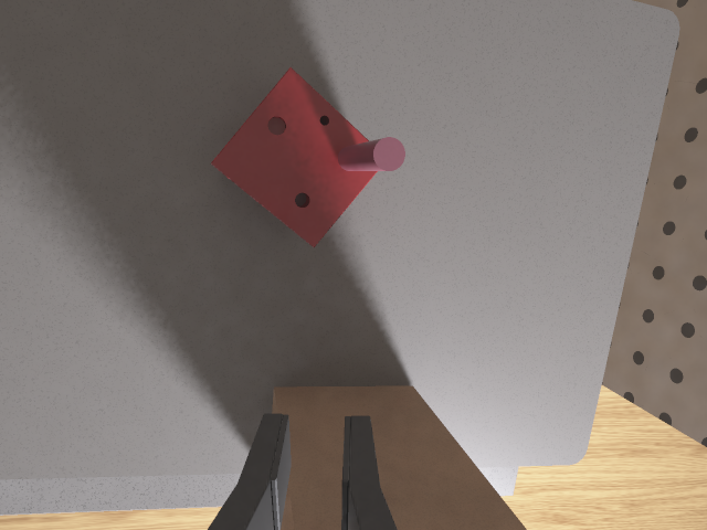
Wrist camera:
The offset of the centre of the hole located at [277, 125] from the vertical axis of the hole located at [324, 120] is 1 inch.
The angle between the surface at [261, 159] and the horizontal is 0°.
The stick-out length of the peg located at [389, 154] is 3 inches.
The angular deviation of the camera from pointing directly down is 17°.
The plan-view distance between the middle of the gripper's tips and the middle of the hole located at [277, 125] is 4 inches.
